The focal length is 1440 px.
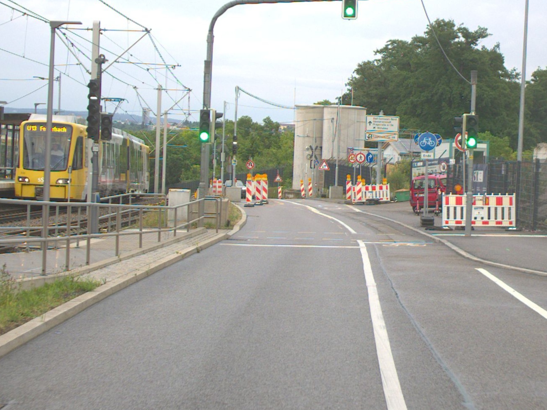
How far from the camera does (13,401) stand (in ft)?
31.7

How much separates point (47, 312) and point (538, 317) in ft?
17.3

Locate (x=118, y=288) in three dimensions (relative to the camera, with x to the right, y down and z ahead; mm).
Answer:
(-1896, 1018, 17719)

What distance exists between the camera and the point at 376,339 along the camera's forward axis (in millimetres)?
13170

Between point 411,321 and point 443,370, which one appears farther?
point 411,321

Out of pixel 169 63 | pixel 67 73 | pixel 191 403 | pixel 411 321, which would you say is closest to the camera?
pixel 191 403

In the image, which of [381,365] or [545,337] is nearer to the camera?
[381,365]

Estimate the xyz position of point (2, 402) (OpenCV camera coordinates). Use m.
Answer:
(-1.81, 1.31, 9.64)

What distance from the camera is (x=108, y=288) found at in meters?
17.5

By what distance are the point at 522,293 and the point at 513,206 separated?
933 inches

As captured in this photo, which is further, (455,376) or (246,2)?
(246,2)

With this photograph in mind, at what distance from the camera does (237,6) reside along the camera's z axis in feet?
135

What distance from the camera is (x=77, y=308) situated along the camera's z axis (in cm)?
1505

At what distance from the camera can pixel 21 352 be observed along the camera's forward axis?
12.1 metres

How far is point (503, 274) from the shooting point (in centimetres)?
2248

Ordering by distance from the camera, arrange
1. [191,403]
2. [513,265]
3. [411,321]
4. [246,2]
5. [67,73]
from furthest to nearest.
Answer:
[246,2], [67,73], [513,265], [411,321], [191,403]

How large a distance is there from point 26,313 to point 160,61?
43.2 metres

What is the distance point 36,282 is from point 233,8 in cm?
2589

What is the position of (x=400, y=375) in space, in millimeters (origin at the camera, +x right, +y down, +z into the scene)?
(960, 1285, 10937)

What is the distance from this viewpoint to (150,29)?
185ft

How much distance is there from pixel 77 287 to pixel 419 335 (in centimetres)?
518

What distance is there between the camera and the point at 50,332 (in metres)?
13.4

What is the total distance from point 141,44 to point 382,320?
42.5 m
